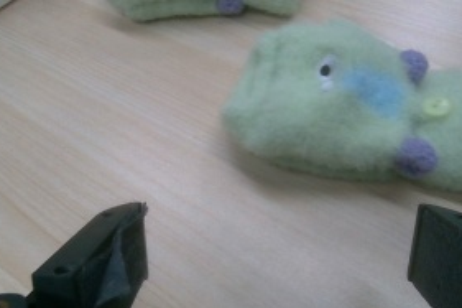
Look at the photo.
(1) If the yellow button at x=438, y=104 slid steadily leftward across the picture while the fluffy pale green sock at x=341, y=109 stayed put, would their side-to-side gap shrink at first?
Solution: yes
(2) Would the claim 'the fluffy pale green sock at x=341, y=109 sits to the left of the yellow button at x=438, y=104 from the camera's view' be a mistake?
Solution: no
